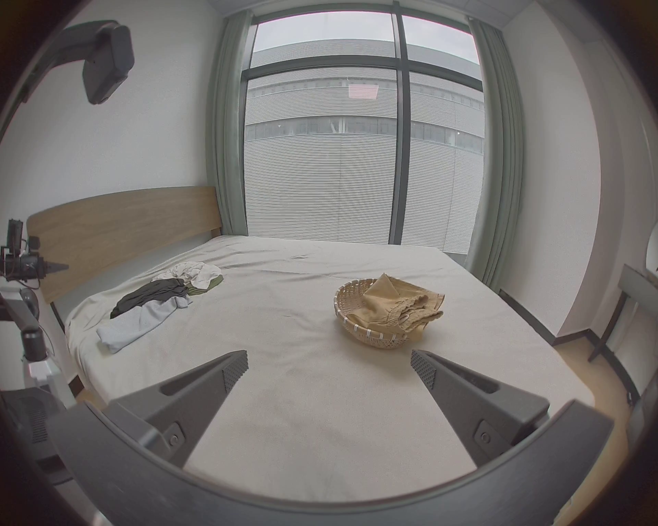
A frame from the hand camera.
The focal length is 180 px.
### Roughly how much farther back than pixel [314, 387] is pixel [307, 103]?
34.8 inches

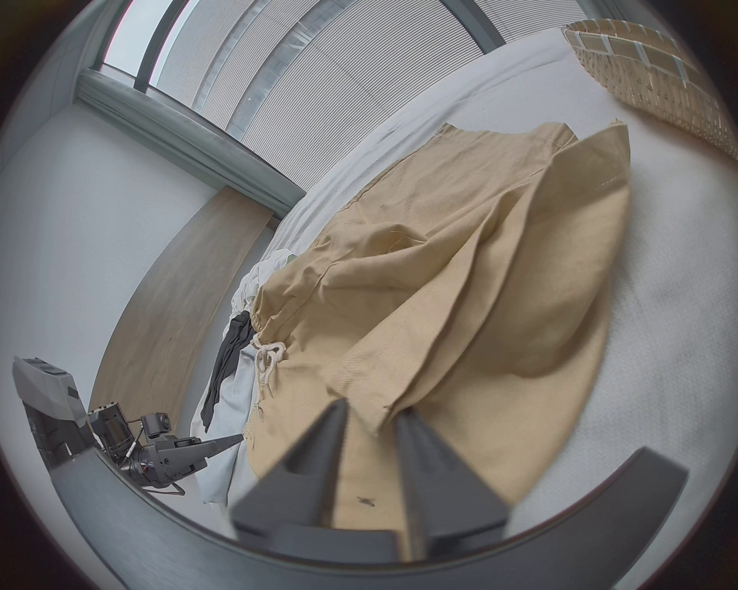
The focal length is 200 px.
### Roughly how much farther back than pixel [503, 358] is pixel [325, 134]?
32.4 inches

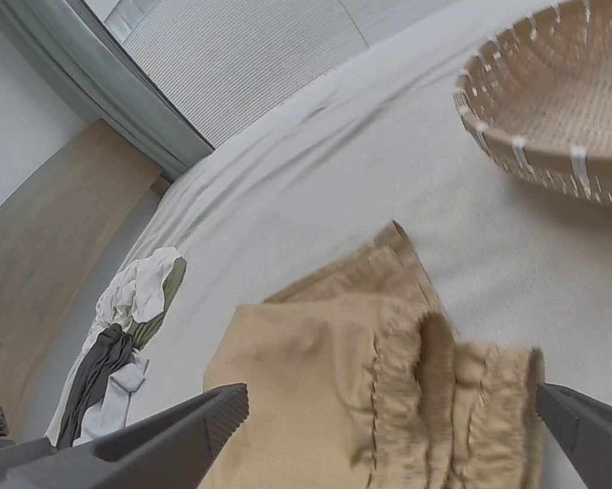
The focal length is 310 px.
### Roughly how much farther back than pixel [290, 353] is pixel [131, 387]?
9.1 inches

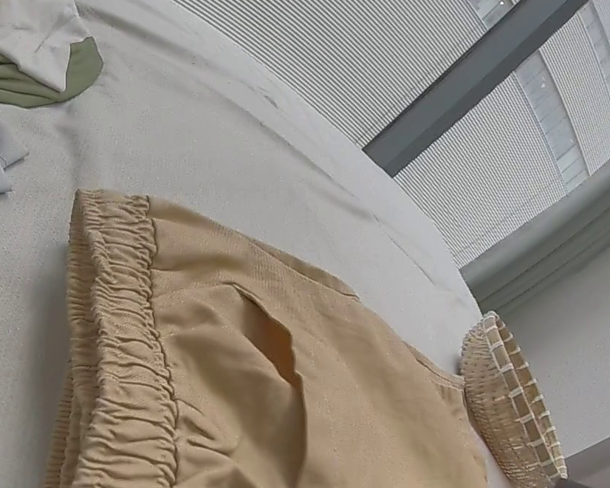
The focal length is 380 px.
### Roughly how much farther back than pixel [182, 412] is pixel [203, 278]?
2.4 inches

